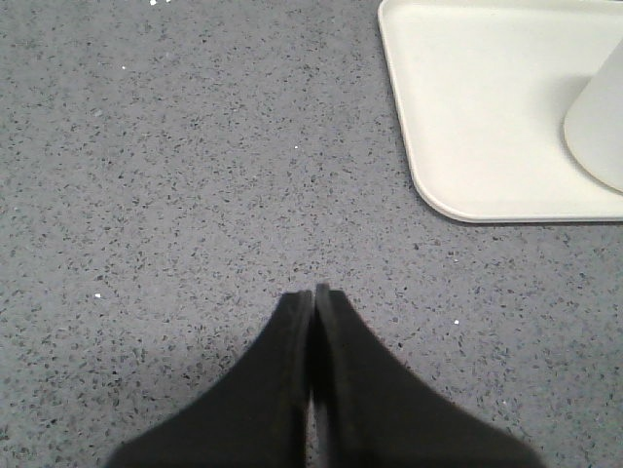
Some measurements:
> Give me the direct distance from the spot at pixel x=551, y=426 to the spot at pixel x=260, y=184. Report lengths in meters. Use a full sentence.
The Euclidean distance from the spot at pixel x=551, y=426 to the spot at pixel x=260, y=184 measures 0.199 meters.
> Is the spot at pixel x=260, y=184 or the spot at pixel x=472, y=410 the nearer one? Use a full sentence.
The spot at pixel x=260, y=184 and the spot at pixel x=472, y=410 differ in depth, and the closer of them is the spot at pixel x=472, y=410.
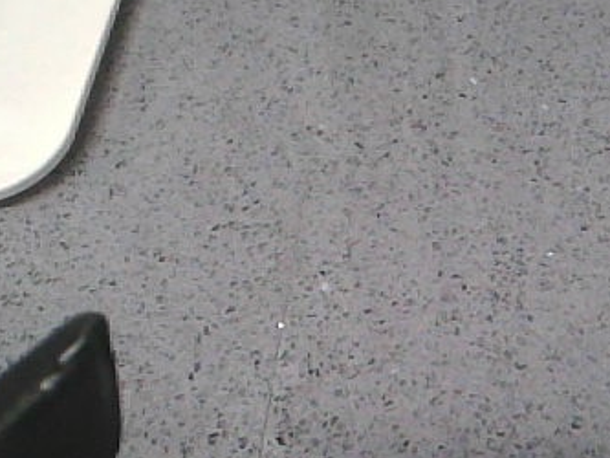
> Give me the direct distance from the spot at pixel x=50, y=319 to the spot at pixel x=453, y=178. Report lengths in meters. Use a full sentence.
The Euclidean distance from the spot at pixel x=50, y=319 to the spot at pixel x=453, y=178 measures 0.155 meters.
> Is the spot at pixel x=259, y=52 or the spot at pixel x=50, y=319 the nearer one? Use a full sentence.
The spot at pixel x=259, y=52 and the spot at pixel x=50, y=319 differ in depth, and the closer of them is the spot at pixel x=50, y=319.
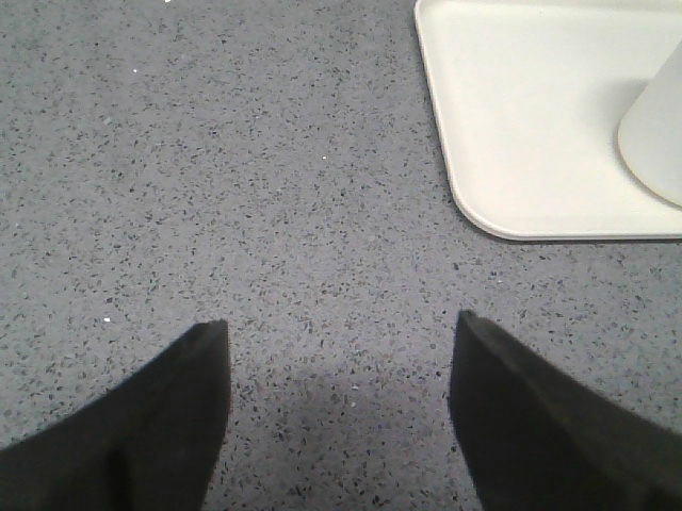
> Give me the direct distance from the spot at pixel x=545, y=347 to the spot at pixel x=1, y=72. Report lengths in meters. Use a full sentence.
The Euclidean distance from the spot at pixel x=545, y=347 to the spot at pixel x=1, y=72 measures 0.346 meters.
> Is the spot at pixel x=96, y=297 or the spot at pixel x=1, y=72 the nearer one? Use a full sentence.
The spot at pixel x=96, y=297 and the spot at pixel x=1, y=72 differ in depth, and the closer of them is the spot at pixel x=96, y=297.
